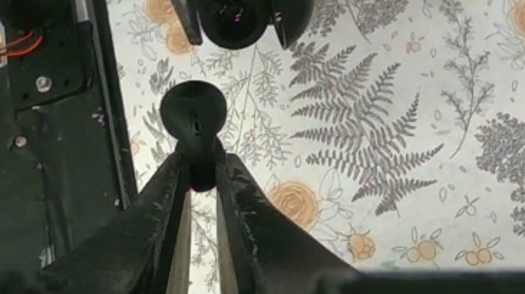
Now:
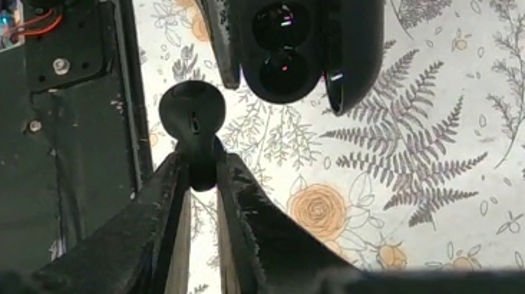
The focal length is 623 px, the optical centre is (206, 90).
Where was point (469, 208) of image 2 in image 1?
[430, 195]
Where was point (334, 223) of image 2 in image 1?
[307, 216]
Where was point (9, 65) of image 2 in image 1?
out of view
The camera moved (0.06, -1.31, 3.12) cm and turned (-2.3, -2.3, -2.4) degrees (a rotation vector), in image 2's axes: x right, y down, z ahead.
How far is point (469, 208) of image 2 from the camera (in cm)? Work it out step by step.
In image 1: (430, 195)
Lens distortion: small
Without the rotation = (430, 195) rotated by (2.3, 2.3, 2.4) degrees = (453, 181)
Shift in y = 181 - 208 = -27 px
Pixels from centre = 181 - 90 = 91 px
Depth = (focal length * move down - pixels from centre * move ahead) / shift = (623 * (-1.31) - 91 * 3.12) / (-27) = (-816.13 - 283.92) / (-27) = -1100.05 / (-27) = 40.7 cm
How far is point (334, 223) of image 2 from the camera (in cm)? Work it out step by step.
In image 1: (307, 216)
Lens distortion: small
Without the rotation = (307, 216) rotated by (2.3, 2.3, 2.4) degrees = (327, 196)
Shift in y = 196 - 223 = -27 px
Pixels from centre = 196 - 90 = 106 px
Depth = (focal length * move down - pixels from centre * move ahead) / shift = (623 * (-1.31) - 106 * 3.12) / (-27) = (-816.13 - 330.72) / (-27) = -1146.85 / (-27) = 42.5 cm
